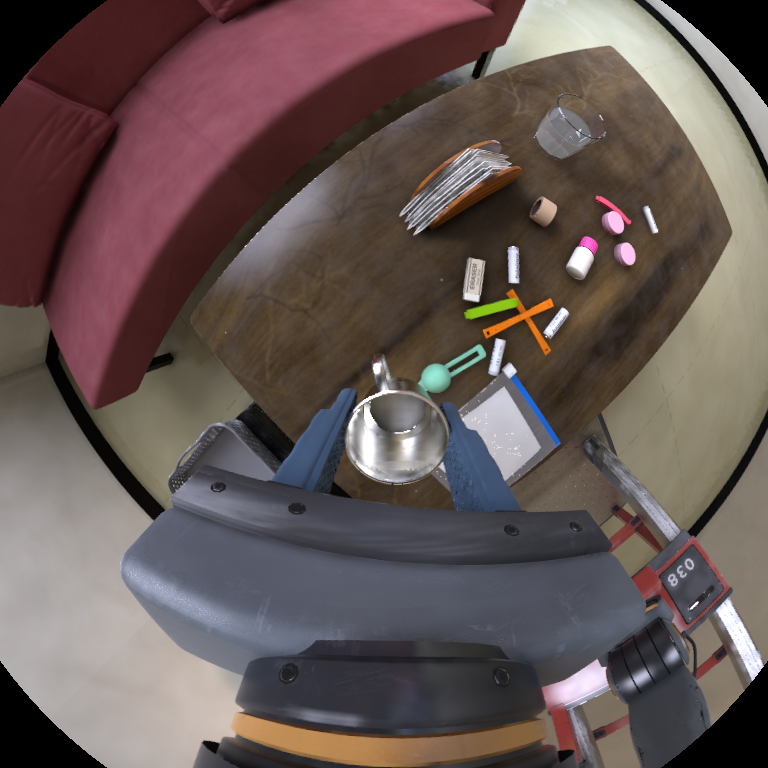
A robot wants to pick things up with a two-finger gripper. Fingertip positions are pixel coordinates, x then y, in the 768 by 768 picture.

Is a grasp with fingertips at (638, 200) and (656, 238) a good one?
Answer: Yes

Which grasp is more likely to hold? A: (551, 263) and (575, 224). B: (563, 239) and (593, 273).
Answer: B

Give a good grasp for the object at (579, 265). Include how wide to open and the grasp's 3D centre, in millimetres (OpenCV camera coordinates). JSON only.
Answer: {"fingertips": [[569, 283], [584, 232]], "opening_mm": 87, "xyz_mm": [277, -181, 315]}

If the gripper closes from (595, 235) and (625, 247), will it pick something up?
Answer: No

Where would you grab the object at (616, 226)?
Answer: [[591, 217], [626, 231]]

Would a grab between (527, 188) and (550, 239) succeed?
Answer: Yes

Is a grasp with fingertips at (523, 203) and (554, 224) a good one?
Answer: Yes

